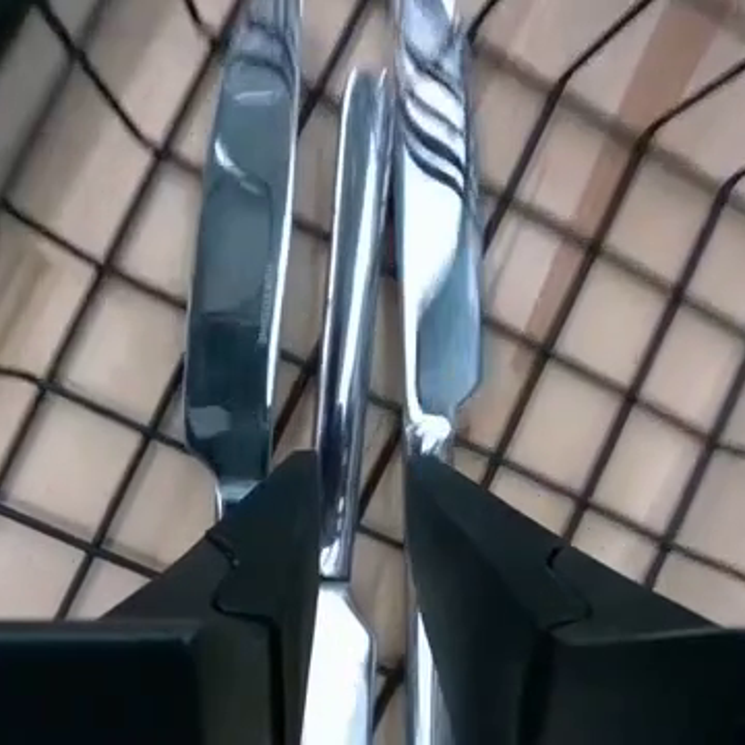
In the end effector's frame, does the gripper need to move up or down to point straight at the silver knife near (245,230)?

up

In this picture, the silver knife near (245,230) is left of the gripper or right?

left

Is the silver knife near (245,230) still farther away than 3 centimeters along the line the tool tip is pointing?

yes

